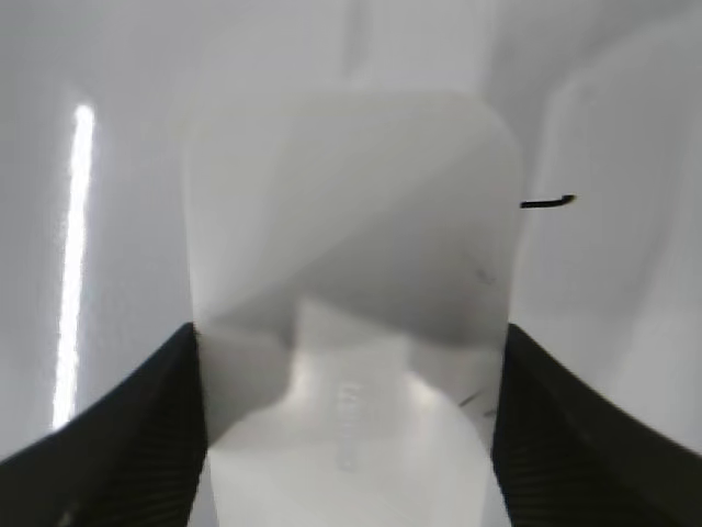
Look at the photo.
Operator: What distance separates the eraser @ 351,220 from the short black stroke @ 550,203?
Robot: 13 cm
Operator: the eraser @ 351,220 further than 4.4 cm from cam
Robot: yes
Operator: distance the surface at 167,98 and the surface at 125,197
Robot: 4 cm
Operator: Depth check: which is nearer the camera, the surface at 14,265 or the surface at 327,236?
Robot: the surface at 327,236
Operator: i need the depth for the surface at 354,508
Robot: 12 cm
